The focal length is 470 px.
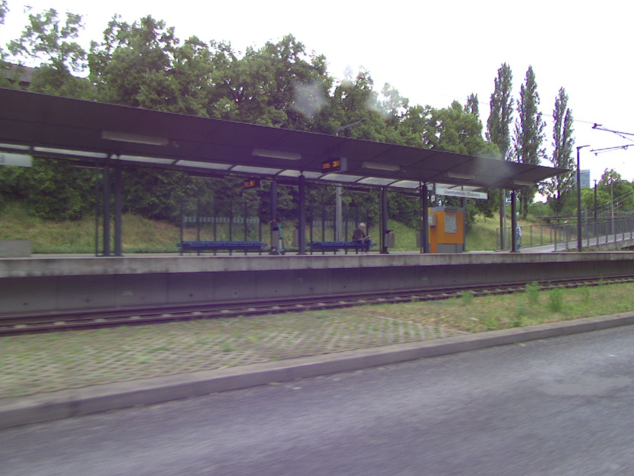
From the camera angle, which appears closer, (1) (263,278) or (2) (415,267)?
(1) (263,278)

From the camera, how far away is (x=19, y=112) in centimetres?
955

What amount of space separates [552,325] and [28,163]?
12051 mm

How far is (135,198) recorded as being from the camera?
109 feet

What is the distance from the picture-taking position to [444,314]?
26.9 ft

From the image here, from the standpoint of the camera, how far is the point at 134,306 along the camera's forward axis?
33.8 feet

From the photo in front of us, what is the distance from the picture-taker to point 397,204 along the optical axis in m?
52.7

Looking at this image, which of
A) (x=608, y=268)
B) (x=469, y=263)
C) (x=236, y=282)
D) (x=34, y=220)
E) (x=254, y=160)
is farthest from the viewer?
(x=34, y=220)

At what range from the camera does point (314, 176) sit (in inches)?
718

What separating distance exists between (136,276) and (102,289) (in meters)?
0.78

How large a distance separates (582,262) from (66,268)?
73.0ft

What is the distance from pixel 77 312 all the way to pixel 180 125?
5106 mm

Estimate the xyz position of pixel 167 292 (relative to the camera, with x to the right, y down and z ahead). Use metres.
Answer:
(-3.57, 1.26, 10.92)

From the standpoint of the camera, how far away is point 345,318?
7.70 metres

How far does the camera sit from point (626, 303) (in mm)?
10192

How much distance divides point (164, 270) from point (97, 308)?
5.27 feet

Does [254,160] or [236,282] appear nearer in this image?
[236,282]

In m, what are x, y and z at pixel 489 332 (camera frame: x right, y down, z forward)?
(2.42, 1.27, 6.86)

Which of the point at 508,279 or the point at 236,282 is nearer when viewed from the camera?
the point at 236,282

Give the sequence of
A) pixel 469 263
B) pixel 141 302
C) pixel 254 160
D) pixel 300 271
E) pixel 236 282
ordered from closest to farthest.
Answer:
pixel 141 302 < pixel 236 282 < pixel 300 271 < pixel 254 160 < pixel 469 263

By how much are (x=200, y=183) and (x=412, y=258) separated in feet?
81.4

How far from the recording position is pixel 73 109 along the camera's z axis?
984cm

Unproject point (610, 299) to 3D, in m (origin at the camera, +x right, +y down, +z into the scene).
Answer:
(6.37, 1.29, 10.83)
